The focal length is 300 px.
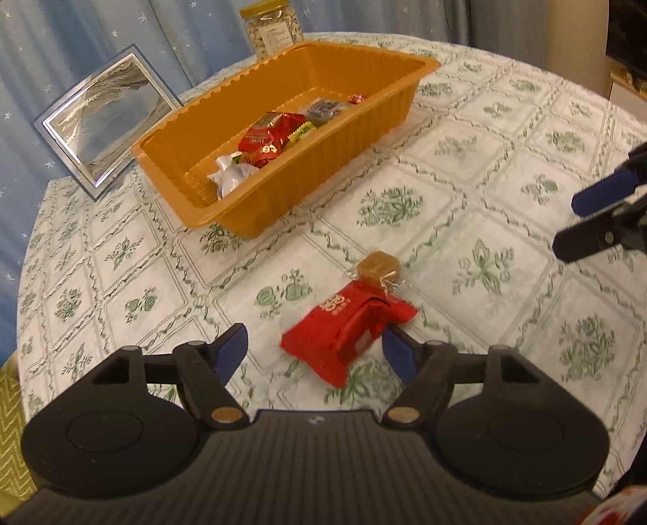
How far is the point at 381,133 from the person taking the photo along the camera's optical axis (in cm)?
26.5

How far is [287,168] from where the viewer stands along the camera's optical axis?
0.198 meters

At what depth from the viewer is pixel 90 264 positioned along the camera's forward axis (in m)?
0.274

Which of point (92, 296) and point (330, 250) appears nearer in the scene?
point (330, 250)

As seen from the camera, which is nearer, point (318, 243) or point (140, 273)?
point (318, 243)

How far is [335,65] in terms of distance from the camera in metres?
0.318

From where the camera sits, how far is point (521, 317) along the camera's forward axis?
0.144 meters

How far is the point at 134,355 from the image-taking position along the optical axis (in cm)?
8.1

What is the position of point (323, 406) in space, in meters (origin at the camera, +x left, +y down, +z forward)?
(-0.004, 0.081, 0.148)

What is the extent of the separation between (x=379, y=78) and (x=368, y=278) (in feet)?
0.800

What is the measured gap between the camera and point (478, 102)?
0.904 feet

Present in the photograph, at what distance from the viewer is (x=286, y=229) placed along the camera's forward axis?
0.230 metres

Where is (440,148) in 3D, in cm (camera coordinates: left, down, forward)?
(-11.2, -9.6, 24.2)

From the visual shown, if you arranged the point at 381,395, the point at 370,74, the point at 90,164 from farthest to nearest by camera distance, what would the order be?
the point at 90,164 → the point at 370,74 → the point at 381,395

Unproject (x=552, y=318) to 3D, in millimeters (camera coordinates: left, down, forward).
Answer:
(-142, 38, 136)

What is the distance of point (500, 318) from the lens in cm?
14.9

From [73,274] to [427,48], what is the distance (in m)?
0.615

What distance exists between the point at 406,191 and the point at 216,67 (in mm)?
686

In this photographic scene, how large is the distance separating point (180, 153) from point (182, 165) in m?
0.015

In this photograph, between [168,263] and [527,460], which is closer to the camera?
[527,460]

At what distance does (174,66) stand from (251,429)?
745 millimetres

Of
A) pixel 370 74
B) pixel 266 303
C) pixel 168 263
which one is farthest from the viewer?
pixel 370 74

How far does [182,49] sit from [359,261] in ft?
2.237
